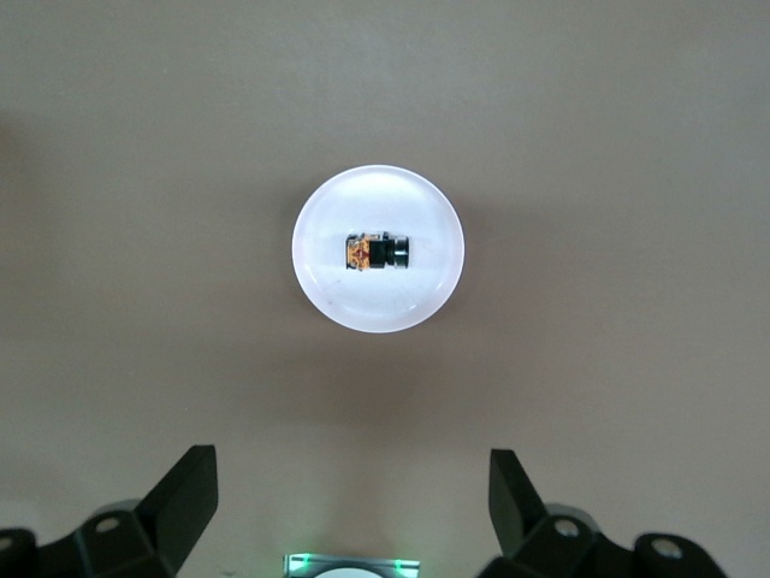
how far from the plate at 373,199 are the gripper tips right now
Options: 0.361 metres | 1.287 metres | 0.682 metres
0.361 metres
